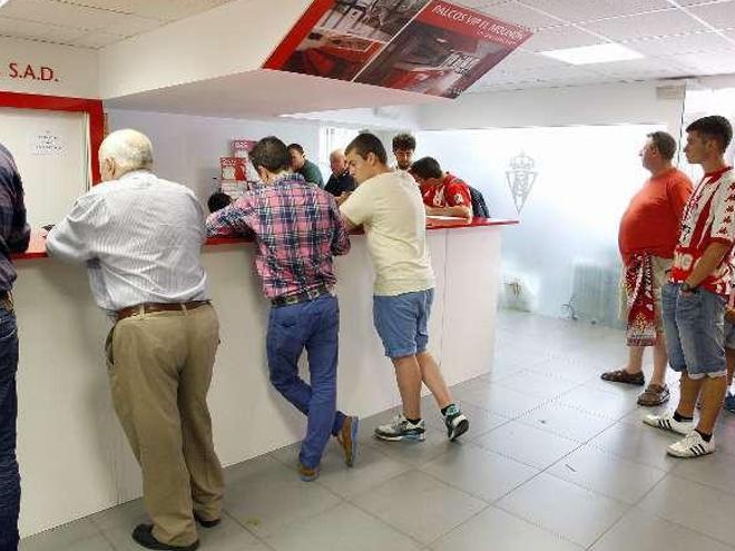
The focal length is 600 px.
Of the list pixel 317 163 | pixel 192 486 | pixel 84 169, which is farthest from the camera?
pixel 317 163

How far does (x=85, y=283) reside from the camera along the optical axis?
7.34 feet

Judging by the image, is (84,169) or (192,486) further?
(84,169)

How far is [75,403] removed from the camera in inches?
89.3

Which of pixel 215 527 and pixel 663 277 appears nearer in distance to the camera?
pixel 215 527

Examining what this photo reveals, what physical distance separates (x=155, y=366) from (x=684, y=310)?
2.45m

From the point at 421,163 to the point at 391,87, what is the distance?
59 centimetres

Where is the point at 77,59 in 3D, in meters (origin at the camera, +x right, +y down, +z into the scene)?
(-2.33, -1.73, 4.83)

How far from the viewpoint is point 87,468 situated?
2.34m

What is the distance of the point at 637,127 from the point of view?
578 centimetres

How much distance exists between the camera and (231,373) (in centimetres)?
272

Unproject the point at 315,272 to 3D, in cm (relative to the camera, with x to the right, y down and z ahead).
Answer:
(-22, -1, 253)

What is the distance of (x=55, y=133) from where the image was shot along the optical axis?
4818mm

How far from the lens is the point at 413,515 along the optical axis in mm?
2431

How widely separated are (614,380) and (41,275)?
141 inches

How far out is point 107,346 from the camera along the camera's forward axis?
6.72 feet

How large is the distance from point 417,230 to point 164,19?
8.15 ft

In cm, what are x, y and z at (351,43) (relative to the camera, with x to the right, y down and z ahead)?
(-10, -137, 356)

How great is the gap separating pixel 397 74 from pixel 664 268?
2151mm

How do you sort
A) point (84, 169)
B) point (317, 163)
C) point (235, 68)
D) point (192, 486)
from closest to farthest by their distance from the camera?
point (192, 486) → point (235, 68) → point (84, 169) → point (317, 163)

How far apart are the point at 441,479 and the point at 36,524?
5.38 ft

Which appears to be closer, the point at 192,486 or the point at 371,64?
the point at 192,486

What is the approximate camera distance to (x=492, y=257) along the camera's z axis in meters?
4.20
